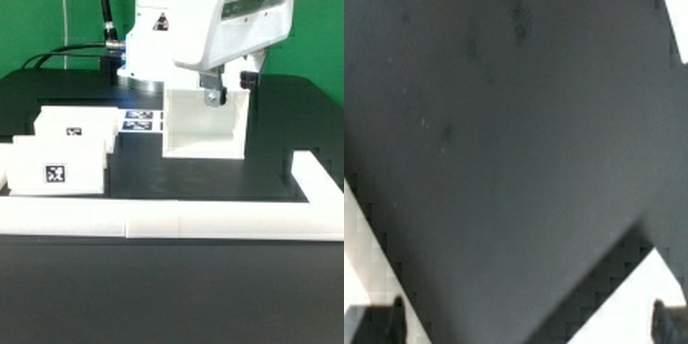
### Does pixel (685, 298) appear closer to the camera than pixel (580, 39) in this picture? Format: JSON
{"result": false}

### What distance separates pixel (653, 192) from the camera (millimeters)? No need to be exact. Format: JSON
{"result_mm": 203}

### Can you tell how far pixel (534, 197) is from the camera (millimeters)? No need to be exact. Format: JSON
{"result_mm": 197}

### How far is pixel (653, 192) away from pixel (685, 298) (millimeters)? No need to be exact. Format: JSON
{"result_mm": 55}

